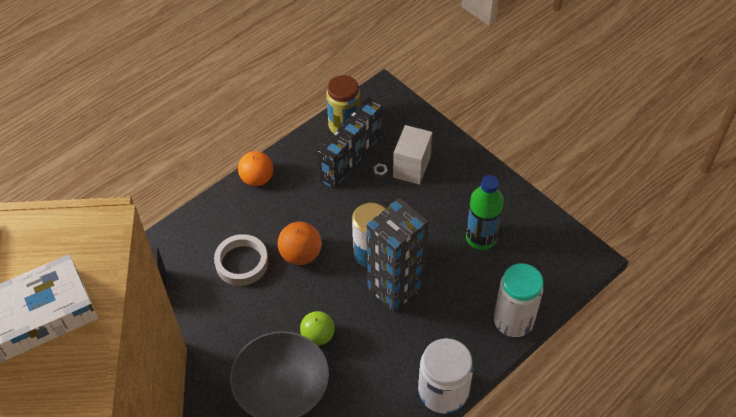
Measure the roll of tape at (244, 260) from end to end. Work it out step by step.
Physical size ≈ 9.7 cm
Edge pixels: (214, 260), (267, 260)
Apparent size = 267 - 214 = 53 px
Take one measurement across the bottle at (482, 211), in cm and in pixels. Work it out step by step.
Physical size ≈ 5.5 cm
Edge pixels: (470, 210), (500, 214)
Apparent size = √((500 - 470)² + (214 - 210)²) = 30 px
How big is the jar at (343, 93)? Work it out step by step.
Physical size ≈ 9.5 cm
Edge pixels: (343, 76), (343, 123)
Apparent size = 123 - 76 = 47 px
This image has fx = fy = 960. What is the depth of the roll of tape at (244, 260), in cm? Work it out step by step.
Depth = focal length · physical size / apparent size = 960 · 9.7 / 53 = 175.7 cm
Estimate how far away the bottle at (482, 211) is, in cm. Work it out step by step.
Depth = focal length · physical size / apparent size = 960 · 5.5 / 30 = 176.0 cm
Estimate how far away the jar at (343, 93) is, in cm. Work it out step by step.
Depth = focal length · physical size / apparent size = 960 · 9.5 / 47 = 194.0 cm
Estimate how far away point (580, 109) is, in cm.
320.4
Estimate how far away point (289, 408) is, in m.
1.603
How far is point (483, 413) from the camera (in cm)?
257.9
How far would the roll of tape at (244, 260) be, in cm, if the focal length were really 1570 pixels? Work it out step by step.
Depth = focal length · physical size / apparent size = 1570 · 9.7 / 53 = 287.3 cm
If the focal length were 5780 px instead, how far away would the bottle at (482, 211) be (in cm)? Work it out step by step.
Depth = focal length · physical size / apparent size = 5780 · 5.5 / 30 = 1059.7 cm
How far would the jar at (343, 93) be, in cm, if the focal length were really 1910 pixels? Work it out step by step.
Depth = focal length · physical size / apparent size = 1910 · 9.5 / 47 = 386.1 cm
